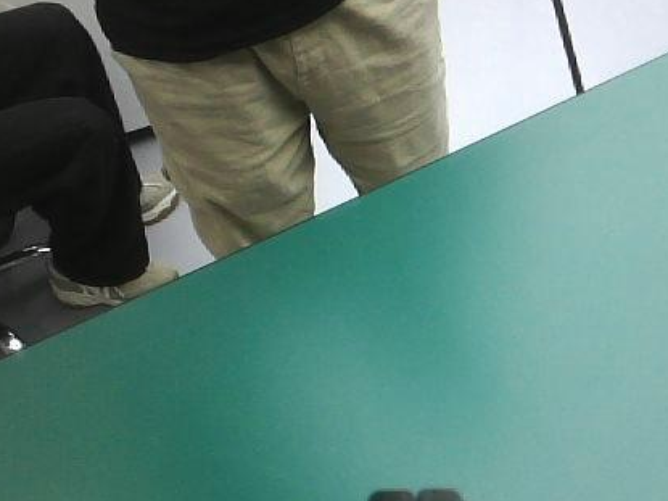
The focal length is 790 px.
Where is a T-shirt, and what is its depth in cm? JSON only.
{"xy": [174, 26], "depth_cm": 81.0}
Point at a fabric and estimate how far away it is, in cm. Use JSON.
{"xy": [364, 70], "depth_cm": 90.1}
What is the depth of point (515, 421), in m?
0.56
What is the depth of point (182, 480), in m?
0.58
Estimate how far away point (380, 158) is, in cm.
101.0
